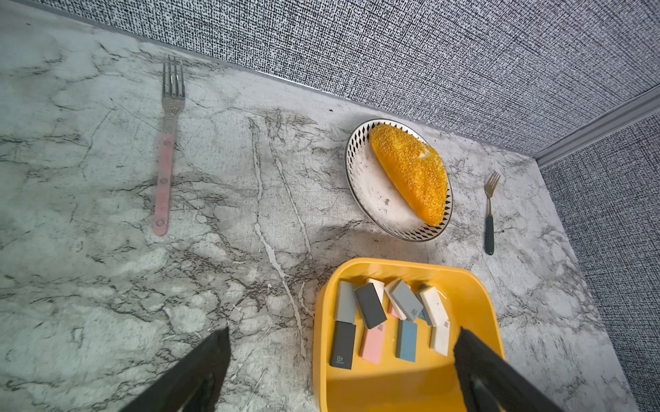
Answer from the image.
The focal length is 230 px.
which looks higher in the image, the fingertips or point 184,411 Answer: The fingertips.
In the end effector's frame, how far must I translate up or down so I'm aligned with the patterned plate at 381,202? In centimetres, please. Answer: 6.5 centimeters down.
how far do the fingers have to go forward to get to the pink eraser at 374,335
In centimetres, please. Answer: 12.3 centimeters.
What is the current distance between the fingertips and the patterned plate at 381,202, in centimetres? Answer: 28.2 centimeters.
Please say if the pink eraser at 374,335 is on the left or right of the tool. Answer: Right.
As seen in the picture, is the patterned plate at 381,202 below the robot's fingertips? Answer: No.
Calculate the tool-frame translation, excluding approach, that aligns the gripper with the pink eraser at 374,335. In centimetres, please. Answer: 4.6 centimeters right and 16.6 centimeters down.
